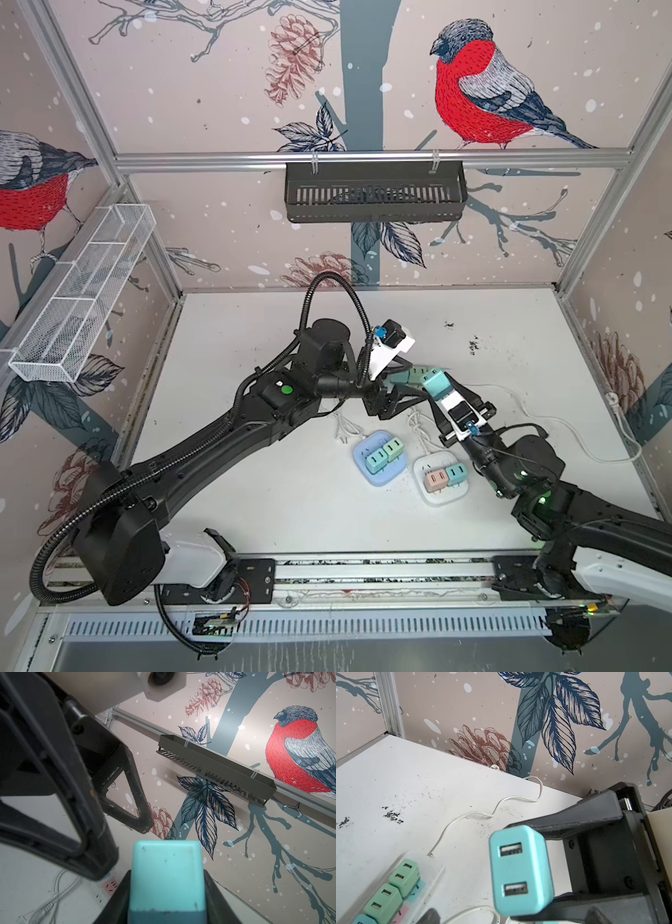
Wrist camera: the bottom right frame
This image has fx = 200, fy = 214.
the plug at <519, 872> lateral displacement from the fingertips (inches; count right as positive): +0.2
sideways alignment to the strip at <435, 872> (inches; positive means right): -5.2
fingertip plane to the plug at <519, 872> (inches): 0.6
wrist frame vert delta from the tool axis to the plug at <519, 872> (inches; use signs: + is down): -0.5
